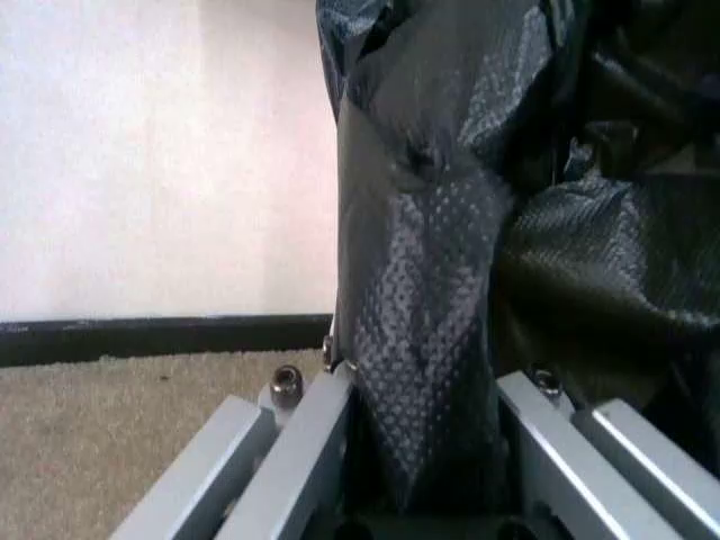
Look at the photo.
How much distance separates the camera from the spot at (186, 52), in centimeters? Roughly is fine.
32 cm
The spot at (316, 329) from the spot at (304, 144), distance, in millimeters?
226 mm
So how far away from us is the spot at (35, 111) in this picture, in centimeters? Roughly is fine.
31 cm
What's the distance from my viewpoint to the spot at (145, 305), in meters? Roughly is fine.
0.45 m
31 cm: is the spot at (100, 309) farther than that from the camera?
yes
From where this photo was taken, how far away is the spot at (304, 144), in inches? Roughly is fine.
16 in
